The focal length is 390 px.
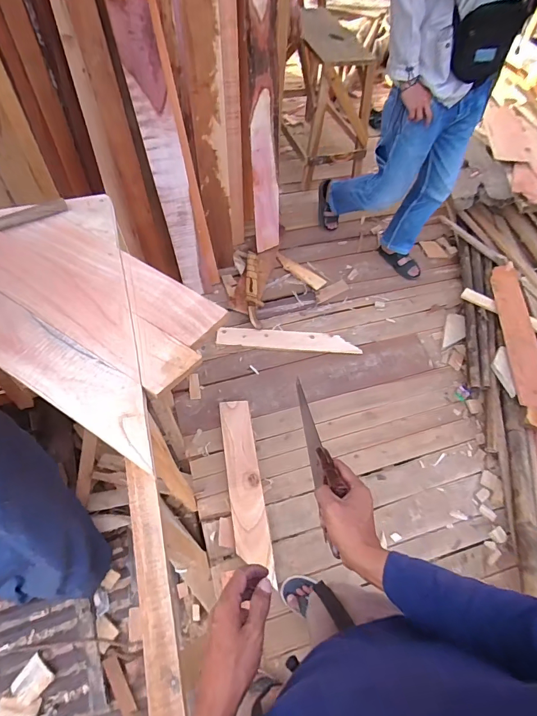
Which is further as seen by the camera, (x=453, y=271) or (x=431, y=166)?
(x=453, y=271)

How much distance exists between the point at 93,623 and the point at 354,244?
6.830ft

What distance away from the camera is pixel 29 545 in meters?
1.049

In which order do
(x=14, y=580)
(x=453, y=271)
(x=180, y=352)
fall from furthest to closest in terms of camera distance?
1. (x=453, y=271)
2. (x=14, y=580)
3. (x=180, y=352)

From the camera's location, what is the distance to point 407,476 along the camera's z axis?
4.818ft

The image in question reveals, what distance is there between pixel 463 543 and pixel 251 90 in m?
1.796

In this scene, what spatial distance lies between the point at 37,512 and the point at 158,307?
0.709 m

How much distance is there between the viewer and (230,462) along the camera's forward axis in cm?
140.7

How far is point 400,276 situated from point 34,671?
2.286m

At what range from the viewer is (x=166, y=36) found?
1236 millimetres

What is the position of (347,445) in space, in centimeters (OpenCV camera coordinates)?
(30.6, 33.8, 150.1)

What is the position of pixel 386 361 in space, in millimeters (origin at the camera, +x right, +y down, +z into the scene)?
(513, 16, 1687)

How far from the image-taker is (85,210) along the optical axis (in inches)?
37.60

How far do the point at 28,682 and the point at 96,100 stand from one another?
6.862ft

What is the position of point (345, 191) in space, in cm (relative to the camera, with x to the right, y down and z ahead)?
(36.2, -78.4, 183.0)

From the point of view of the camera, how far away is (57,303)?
80.6cm

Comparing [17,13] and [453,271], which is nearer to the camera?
[17,13]

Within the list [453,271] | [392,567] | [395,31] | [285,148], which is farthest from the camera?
[285,148]

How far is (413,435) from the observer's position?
61.02 inches

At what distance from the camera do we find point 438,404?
1.602 m

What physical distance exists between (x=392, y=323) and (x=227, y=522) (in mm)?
1126

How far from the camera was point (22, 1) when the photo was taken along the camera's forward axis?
1.207 metres

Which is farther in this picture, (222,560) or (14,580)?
(14,580)
